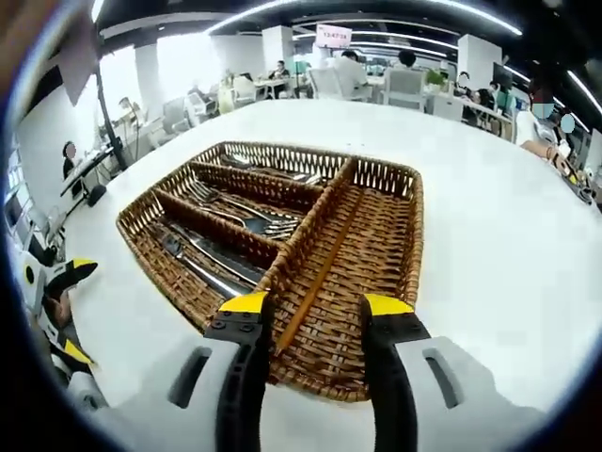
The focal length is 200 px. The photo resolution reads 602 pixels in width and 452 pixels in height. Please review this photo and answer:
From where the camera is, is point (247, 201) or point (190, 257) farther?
point (247, 201)

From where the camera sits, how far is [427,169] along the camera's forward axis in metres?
0.337

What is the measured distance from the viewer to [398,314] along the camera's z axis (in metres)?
0.081

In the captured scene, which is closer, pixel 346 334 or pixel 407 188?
pixel 346 334

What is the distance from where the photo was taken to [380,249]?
19.4 centimetres

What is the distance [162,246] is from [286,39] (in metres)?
5.663

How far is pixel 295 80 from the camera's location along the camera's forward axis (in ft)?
11.421

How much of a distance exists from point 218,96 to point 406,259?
14.270 ft

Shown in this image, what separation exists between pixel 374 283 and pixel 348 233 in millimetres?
69

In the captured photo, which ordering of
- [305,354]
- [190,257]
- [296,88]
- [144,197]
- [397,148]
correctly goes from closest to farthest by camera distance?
[305,354] < [190,257] < [144,197] < [397,148] < [296,88]

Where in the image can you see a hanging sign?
(332,37)

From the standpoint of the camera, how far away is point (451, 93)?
1.803 m

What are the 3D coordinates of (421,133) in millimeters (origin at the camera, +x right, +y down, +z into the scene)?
(339, -236, 514)

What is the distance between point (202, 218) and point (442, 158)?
1.564ft

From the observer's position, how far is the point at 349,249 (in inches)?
7.74

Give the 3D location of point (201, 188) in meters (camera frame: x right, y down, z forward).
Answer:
(-0.180, -0.035, 0.290)

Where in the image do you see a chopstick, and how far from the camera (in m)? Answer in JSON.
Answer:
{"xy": [312, 293], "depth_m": 0.161}

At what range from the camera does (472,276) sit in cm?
15.9

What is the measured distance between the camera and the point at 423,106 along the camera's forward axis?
1.706m
